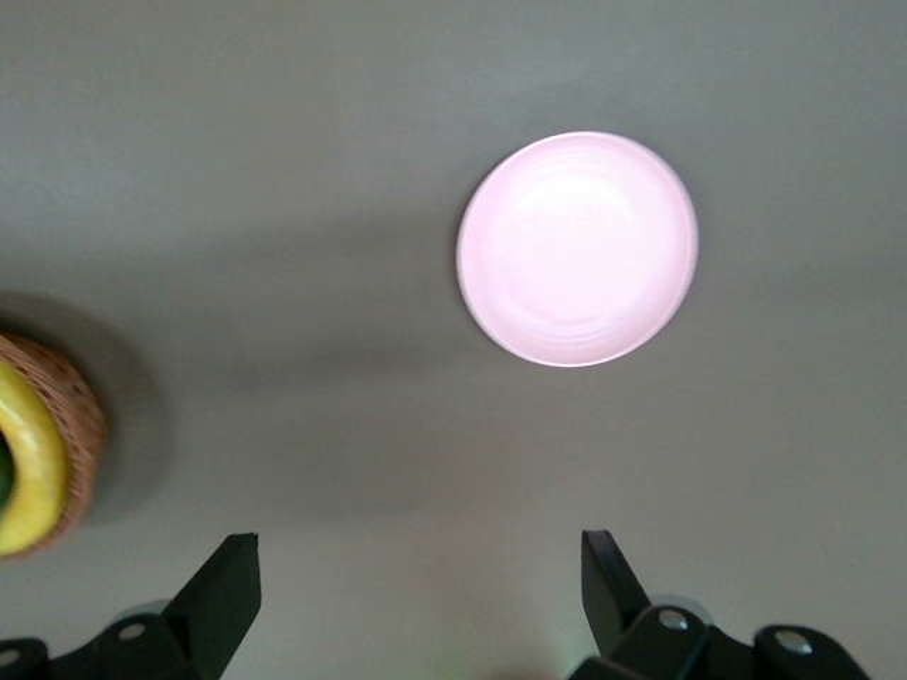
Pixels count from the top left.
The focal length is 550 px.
[request] Let me know whether the pink plate exceeds 4.9 in in width. Yes or no?
[reply] yes
[request] Taking depth into account, what's the distance between the pink plate at pixel (577,244) and the banana at pixel (36,502) in inches?
[reply] roughly 20 in
